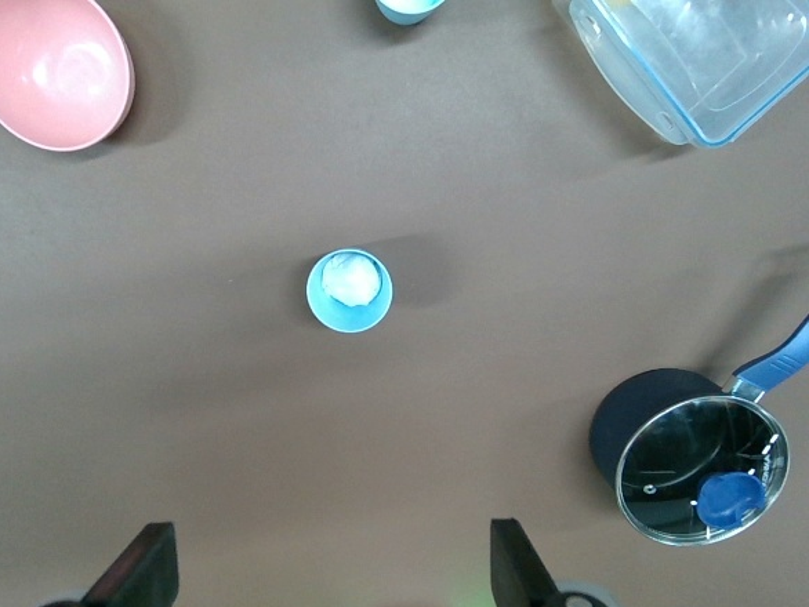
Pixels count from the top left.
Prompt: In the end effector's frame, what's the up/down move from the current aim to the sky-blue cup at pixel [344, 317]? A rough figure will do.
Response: up: 3 cm

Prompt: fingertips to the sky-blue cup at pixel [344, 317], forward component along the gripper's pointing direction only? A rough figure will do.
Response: 39 cm

